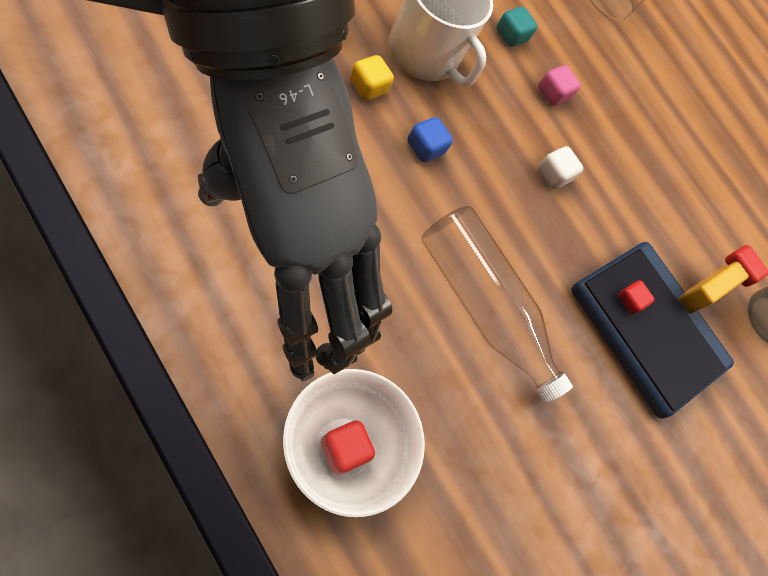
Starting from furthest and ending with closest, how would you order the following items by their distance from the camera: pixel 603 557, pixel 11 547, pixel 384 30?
pixel 11 547 > pixel 384 30 > pixel 603 557

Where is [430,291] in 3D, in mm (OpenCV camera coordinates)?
(51, 4, 729)

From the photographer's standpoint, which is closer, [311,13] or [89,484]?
[311,13]

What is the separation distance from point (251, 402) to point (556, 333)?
13.77 inches

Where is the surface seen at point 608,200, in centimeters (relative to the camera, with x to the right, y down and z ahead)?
(28.7, -11.2, 85.1)

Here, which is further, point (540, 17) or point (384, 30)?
point (540, 17)

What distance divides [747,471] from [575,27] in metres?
0.628

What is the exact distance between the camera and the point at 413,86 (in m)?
0.825

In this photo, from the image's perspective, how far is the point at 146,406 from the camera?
0.590 m

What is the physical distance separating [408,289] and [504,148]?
0.793ft

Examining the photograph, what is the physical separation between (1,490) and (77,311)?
0.367m

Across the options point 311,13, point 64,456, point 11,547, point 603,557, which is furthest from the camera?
point 64,456

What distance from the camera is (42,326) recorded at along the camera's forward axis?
1.357 metres

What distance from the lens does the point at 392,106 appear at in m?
0.804

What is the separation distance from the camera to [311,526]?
606 mm

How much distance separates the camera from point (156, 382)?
1.968ft

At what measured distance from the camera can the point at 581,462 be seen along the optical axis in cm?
70.8

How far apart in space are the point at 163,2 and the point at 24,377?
1292 millimetres

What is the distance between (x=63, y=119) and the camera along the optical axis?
676 mm

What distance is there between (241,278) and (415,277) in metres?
0.187

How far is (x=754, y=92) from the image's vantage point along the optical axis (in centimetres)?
101.6

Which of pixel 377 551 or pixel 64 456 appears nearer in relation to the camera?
pixel 377 551

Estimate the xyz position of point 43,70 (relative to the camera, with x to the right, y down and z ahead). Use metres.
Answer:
(-0.352, -0.225, 0.689)
